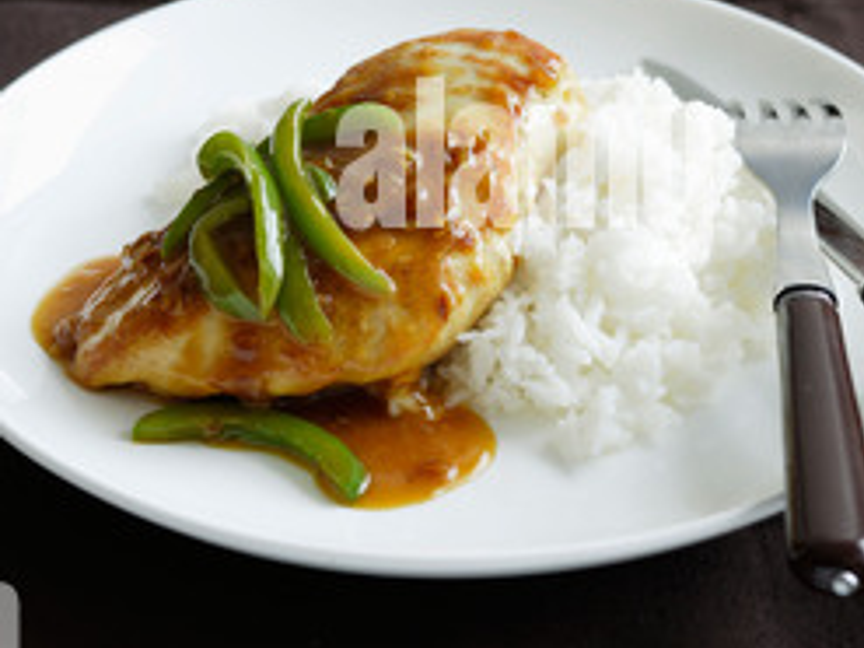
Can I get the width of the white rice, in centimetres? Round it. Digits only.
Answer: 9
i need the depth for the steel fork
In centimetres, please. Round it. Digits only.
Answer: 72
